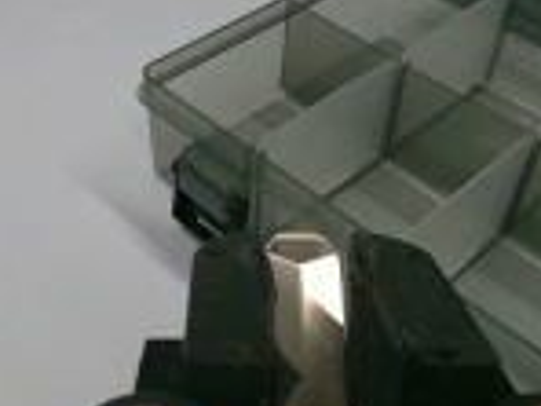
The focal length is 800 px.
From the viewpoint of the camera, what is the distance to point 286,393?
0.288 ft

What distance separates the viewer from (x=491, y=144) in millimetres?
235

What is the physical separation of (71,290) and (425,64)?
133 millimetres

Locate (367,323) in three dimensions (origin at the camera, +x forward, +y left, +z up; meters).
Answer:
(0.085, -0.010, -0.013)

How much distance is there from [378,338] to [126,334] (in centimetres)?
14.8

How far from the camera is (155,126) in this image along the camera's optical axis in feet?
0.80

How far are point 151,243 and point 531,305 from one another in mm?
114

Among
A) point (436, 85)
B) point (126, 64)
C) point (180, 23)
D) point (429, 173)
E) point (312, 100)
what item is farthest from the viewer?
point (180, 23)

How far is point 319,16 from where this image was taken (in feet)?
0.86

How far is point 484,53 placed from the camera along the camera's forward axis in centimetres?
28.9

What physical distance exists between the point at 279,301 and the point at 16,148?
0.656ft

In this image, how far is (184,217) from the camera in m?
0.24

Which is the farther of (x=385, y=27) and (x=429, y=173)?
(x=385, y=27)

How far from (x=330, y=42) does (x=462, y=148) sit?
0.182 feet

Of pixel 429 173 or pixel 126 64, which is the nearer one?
pixel 429 173

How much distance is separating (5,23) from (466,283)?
0.21 m

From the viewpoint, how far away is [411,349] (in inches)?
2.94

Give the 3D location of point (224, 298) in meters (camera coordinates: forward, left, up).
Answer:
(0.086, 0.005, -0.010)

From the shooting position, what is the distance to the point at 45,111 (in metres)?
0.29

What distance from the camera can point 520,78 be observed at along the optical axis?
297 millimetres

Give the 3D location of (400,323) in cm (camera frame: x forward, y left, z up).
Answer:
(8.0, -1.3, -1.2)

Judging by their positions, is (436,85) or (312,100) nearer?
(436,85)

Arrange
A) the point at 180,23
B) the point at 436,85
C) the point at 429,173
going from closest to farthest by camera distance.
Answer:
the point at 436,85 < the point at 429,173 < the point at 180,23
